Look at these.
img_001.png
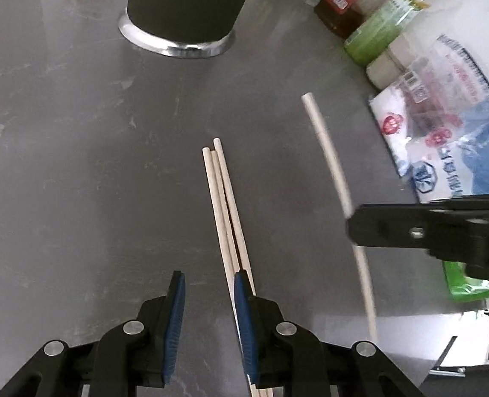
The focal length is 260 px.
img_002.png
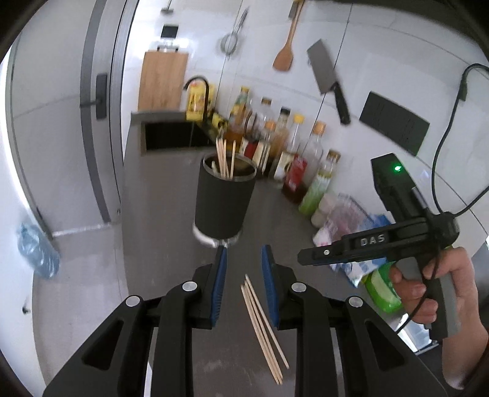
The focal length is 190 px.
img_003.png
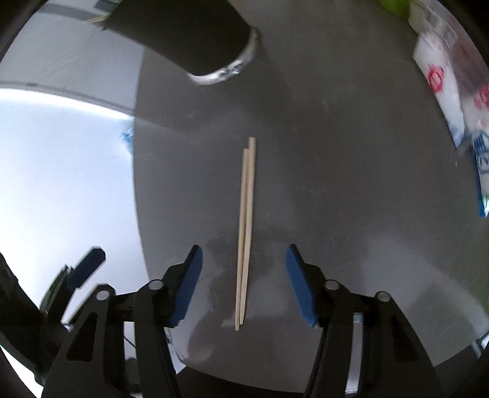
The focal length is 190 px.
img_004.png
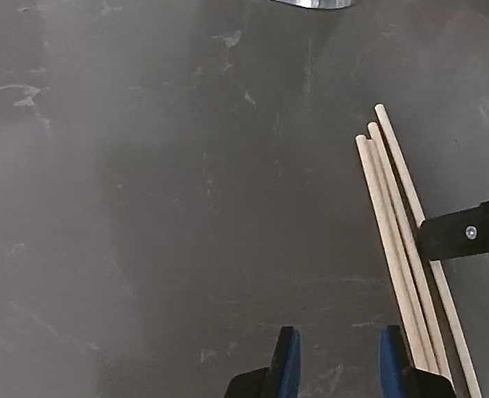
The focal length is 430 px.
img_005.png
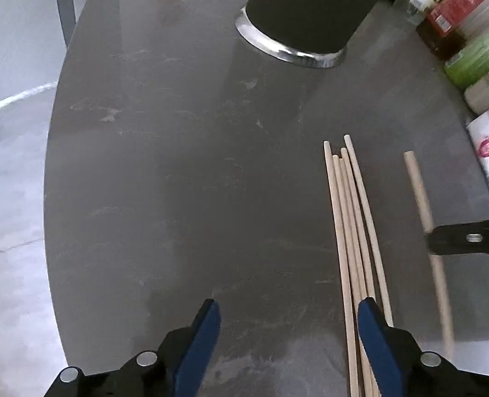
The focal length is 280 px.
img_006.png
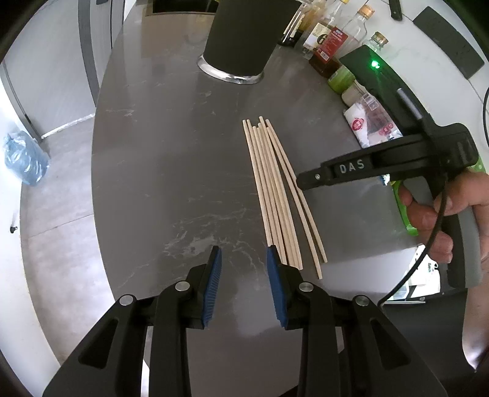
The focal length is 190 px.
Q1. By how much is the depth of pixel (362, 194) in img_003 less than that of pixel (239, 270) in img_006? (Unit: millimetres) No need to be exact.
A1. 30 mm

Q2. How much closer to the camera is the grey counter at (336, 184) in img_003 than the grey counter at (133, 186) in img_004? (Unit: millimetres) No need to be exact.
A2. 26 mm

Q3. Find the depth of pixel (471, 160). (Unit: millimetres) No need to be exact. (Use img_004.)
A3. 222 mm

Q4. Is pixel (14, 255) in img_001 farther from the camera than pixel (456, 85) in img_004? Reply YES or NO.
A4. NO

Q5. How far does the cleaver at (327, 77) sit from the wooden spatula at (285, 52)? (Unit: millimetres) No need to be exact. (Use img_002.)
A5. 230 mm

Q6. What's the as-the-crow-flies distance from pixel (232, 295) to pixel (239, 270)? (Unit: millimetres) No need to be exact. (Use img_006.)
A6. 24 mm

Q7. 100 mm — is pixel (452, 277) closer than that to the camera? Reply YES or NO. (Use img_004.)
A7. NO

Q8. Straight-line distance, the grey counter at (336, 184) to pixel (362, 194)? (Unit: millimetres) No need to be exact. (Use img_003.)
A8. 25 mm

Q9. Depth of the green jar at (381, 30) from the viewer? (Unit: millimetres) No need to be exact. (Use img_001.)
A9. 277 mm

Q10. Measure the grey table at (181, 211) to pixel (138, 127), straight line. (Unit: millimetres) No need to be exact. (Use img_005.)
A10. 67 mm

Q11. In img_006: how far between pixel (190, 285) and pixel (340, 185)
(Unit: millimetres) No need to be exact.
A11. 243 mm

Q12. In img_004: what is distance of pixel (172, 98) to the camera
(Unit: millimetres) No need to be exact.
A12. 195 mm

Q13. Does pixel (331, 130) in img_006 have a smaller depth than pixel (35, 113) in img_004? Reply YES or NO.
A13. NO

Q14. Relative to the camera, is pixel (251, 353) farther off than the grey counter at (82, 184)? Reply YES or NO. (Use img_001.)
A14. NO

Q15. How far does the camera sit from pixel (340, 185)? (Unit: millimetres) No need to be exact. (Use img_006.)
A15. 247 mm

